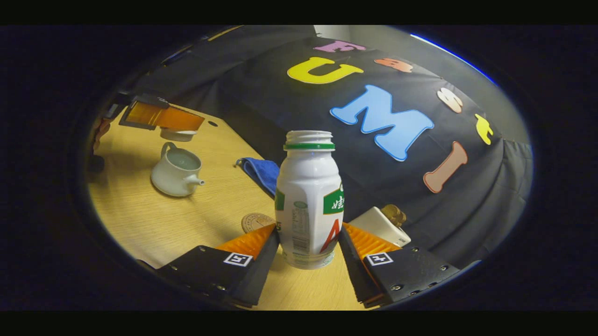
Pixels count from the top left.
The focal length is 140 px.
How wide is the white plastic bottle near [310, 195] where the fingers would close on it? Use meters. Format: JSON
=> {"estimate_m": 0.056}
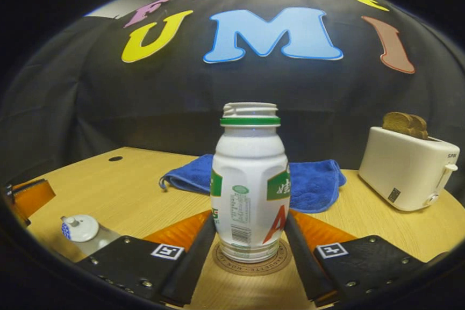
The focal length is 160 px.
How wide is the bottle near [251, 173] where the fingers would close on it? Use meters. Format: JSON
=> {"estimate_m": 0.056}
